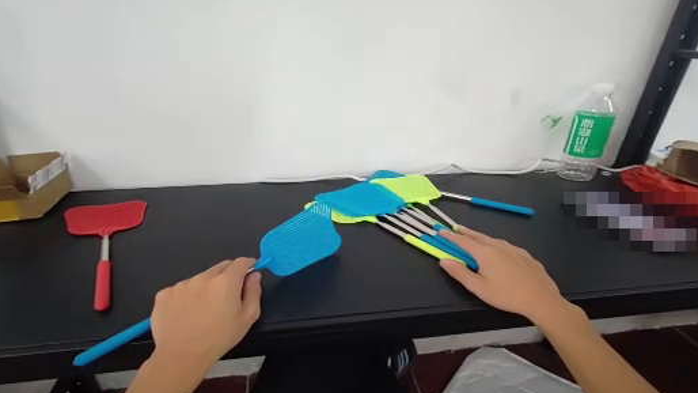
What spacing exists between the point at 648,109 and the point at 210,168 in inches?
32.32

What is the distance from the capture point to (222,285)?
16.15 inches

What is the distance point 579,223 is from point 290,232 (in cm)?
51.1

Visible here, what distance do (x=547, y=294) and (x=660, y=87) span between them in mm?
622

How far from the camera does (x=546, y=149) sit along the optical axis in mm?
826

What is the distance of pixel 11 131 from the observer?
2.238ft

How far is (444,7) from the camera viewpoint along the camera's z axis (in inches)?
26.31

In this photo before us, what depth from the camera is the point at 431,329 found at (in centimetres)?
50.7

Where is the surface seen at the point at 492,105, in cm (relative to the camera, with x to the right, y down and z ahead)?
(26.4, -22.1, 77.2)

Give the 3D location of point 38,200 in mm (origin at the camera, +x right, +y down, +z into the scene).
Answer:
(-443, 5, 625)

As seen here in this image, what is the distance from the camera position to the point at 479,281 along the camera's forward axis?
475 millimetres

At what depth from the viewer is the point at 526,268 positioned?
1.558 ft

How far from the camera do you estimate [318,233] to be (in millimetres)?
516

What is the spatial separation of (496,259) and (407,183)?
27.9 cm

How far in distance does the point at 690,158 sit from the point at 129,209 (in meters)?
0.94

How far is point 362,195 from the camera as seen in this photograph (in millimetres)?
687

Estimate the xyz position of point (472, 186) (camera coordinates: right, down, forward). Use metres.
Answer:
(0.243, -0.029, 0.852)

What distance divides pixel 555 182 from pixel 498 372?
2.363 ft
